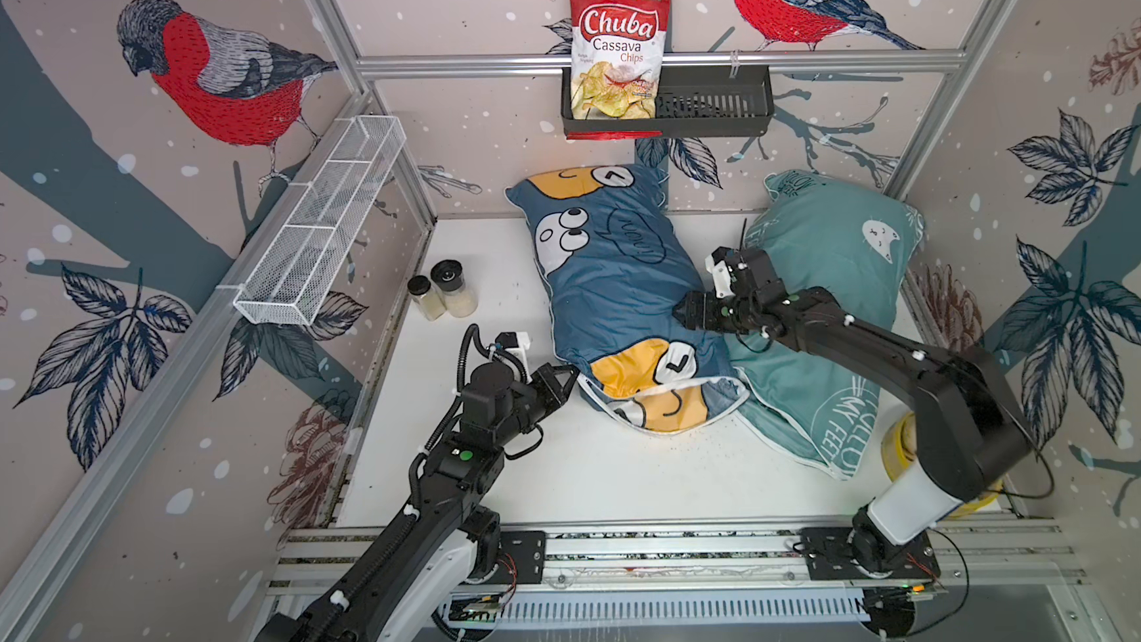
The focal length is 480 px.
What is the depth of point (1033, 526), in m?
0.786
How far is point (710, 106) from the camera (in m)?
1.083
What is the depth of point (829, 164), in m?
1.178
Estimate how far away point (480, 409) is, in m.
0.613
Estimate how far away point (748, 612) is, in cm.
70.5
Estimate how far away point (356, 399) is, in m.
0.967
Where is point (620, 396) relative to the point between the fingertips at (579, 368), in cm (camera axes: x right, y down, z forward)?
6.9, 5.2, 1.7
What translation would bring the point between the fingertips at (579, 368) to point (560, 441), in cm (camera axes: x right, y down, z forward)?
-4.2, 14.7, 6.0
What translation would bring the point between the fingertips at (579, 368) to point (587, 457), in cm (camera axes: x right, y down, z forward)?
1.0, 16.8, 3.9
